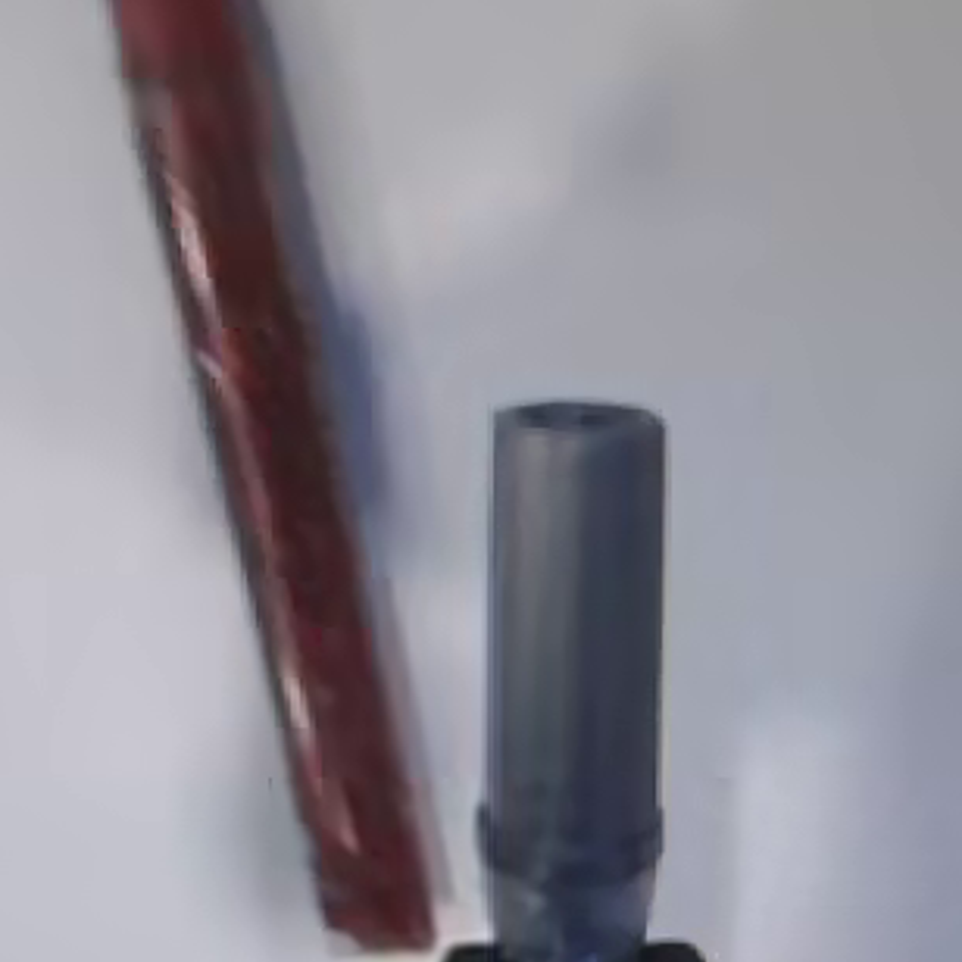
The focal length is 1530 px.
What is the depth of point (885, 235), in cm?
17.1
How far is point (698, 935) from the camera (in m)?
0.193
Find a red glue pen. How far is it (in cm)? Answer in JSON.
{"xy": [263, 451], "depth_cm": 16.9}
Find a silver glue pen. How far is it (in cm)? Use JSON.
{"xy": [573, 682], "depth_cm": 10.4}
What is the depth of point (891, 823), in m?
0.189
